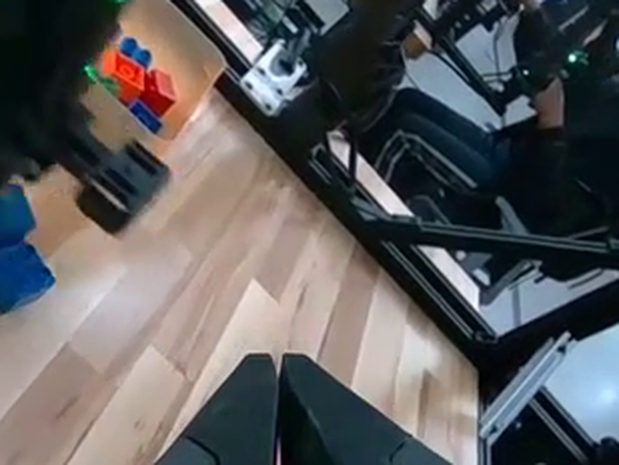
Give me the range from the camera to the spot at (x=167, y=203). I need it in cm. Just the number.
52.9

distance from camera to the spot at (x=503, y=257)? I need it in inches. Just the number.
28.9

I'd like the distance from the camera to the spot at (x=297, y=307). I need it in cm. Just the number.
58.6

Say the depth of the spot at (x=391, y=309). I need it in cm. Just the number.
72.2

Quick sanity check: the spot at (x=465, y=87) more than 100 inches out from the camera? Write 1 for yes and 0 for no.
0

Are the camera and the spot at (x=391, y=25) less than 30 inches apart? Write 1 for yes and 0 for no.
1

